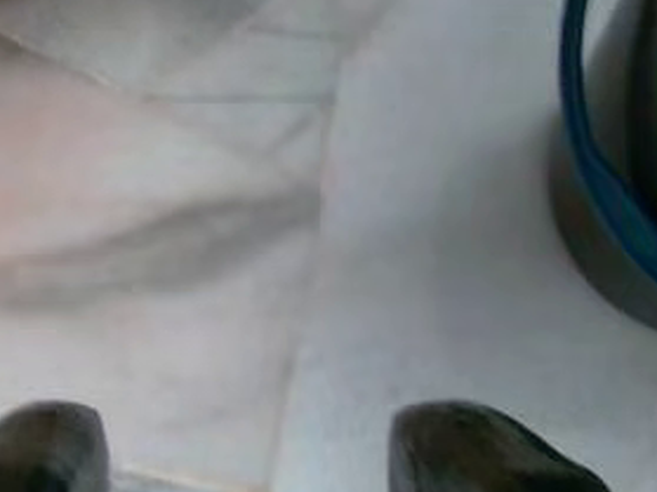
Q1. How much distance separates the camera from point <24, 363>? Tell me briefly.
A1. The distance from the camera to point <24, 363> is 636 mm.

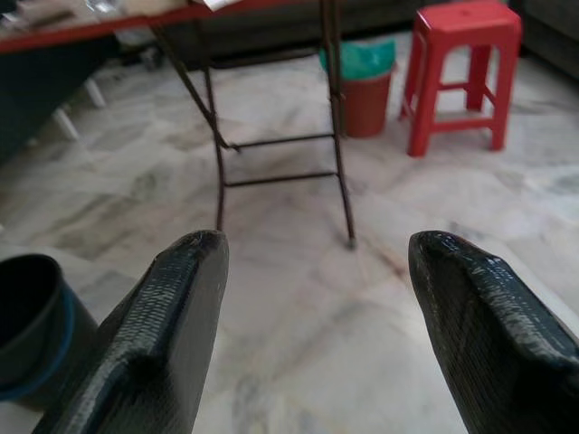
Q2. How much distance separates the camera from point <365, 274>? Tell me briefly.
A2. The distance from the camera to point <365, 274> is 1017 mm.

